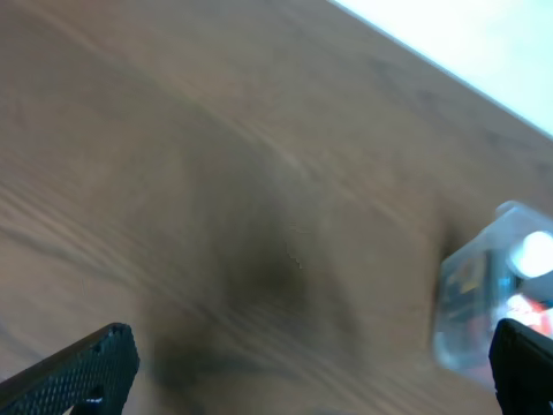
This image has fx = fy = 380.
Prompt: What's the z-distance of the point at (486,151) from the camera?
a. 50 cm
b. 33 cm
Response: a. 50 cm

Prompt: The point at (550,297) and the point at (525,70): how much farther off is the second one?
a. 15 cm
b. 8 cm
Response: a. 15 cm

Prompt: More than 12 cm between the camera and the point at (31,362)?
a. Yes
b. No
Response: a. Yes

